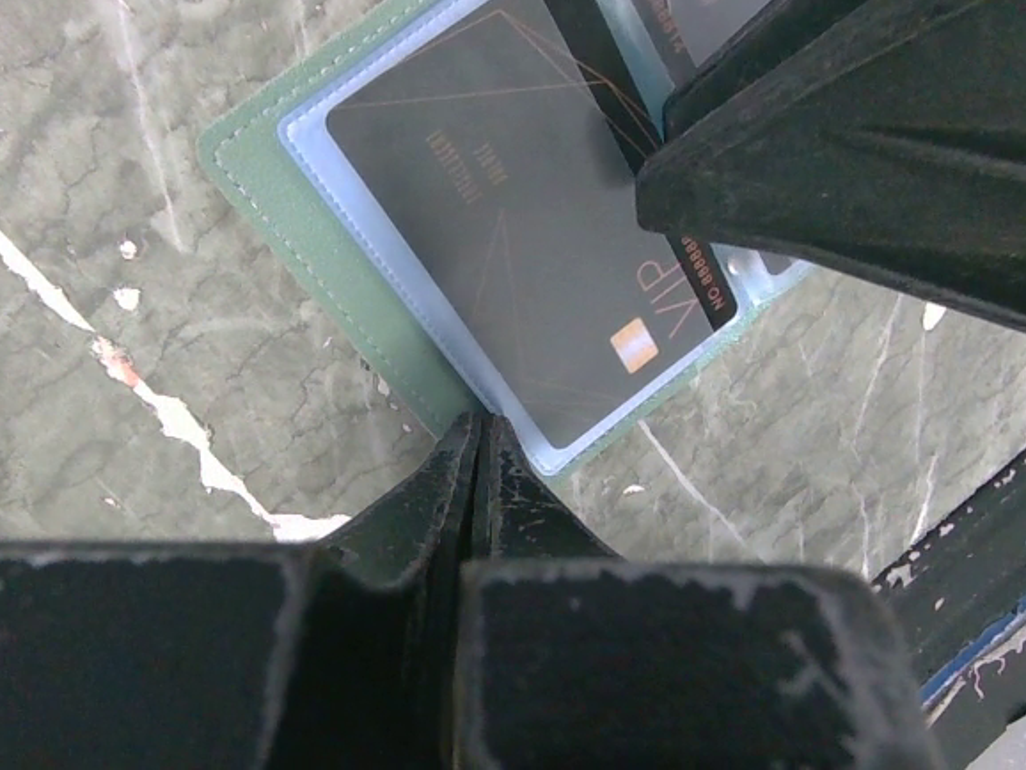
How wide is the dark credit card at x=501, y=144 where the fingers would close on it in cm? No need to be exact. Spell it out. five centimetres
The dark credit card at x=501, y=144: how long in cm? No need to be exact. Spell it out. eight centimetres
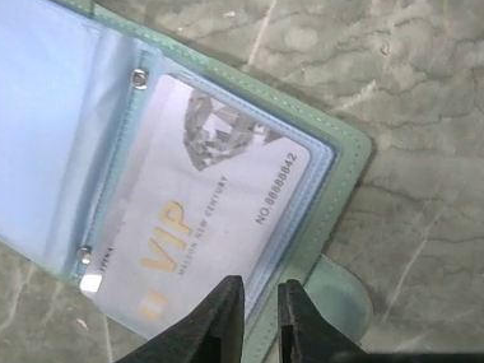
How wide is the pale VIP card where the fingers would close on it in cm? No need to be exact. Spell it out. six centimetres
